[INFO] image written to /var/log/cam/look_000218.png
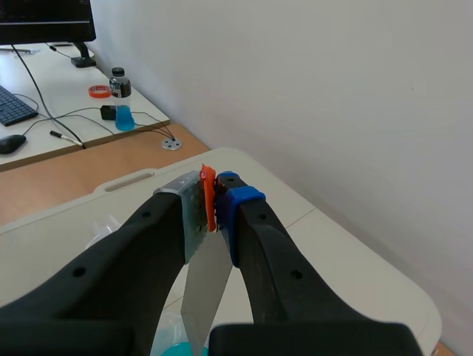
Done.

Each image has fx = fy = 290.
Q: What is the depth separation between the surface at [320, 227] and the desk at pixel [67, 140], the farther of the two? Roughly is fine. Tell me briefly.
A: By about 43 centimeters.
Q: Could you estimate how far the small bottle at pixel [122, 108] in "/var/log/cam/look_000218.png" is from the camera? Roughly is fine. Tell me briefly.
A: Depth: 106 centimeters.
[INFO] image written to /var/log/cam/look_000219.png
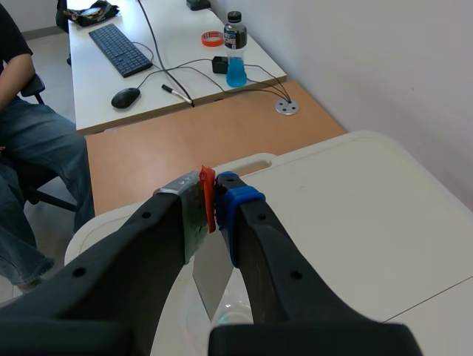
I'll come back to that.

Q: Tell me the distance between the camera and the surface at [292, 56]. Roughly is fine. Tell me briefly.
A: 96 centimeters.
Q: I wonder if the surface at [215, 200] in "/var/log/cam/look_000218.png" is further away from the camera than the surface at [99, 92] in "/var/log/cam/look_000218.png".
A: No.
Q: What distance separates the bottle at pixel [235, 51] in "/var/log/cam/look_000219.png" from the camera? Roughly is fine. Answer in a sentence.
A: It's about 89 centimeters away.
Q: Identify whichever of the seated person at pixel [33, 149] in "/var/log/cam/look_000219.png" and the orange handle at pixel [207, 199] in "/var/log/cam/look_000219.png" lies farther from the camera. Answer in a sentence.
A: The seated person is the farther one.
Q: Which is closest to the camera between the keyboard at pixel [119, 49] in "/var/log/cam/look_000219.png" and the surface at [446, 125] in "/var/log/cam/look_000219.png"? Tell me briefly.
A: Closer: the surface at [446, 125] in "/var/log/cam/look_000219.png"
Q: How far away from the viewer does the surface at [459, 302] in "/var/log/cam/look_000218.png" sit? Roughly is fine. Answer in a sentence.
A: The surface at [459, 302] in "/var/log/cam/look_000218.png" sits about 58 centimeters away.
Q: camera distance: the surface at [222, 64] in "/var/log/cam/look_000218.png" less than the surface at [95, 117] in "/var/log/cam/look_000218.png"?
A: Yes.
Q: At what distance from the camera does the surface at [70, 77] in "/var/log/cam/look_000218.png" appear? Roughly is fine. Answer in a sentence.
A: I'd say 135 centimeters.
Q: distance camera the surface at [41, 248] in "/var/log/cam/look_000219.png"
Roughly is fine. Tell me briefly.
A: Roughly 137 centimeters.
